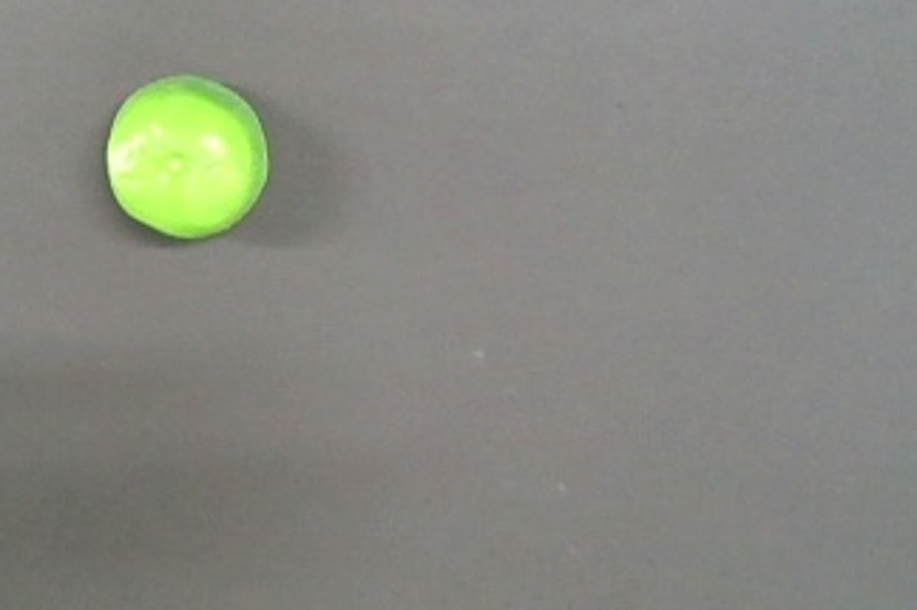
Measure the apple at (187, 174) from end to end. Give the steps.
Physical span ~ 7.8 cm
Opposite edges: (187, 75), (187, 239)
Apparent span = 239 - 75 = 164 px
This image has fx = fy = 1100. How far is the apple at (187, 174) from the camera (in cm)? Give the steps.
Depth = focal length * physical span / apparent span = 1100 * 7.8 / 164 = 52.3 cm
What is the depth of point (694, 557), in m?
0.596
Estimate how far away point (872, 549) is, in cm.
59.2
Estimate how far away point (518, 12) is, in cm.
54.5
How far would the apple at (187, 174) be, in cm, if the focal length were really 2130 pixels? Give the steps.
Depth = focal length * physical span / apparent span = 2130 * 7.8 / 164 = 101.3 cm
